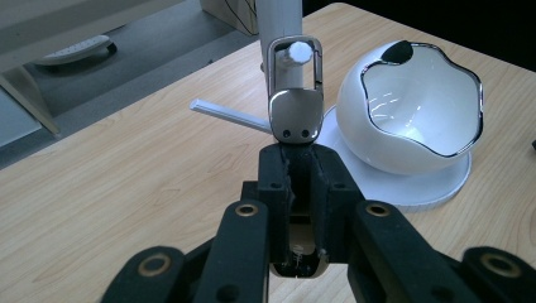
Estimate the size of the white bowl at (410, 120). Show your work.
Actual size ≈ 13.5 cm
Edge pixels: (338, 107), (482, 107)
Size in pixels = 482 - 338 = 144 px
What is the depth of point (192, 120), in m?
0.383
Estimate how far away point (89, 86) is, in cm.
148.5
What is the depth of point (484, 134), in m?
0.330
